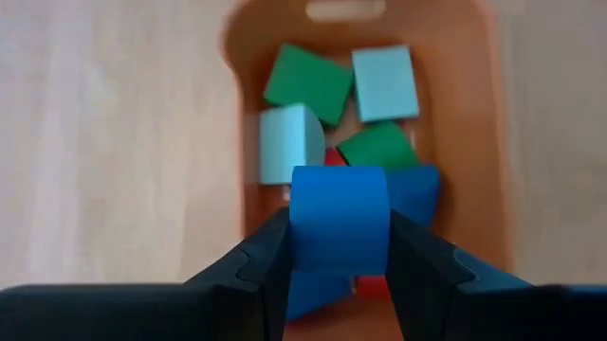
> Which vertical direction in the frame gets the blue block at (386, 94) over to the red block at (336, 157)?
Down.
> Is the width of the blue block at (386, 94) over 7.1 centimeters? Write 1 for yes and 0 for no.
0
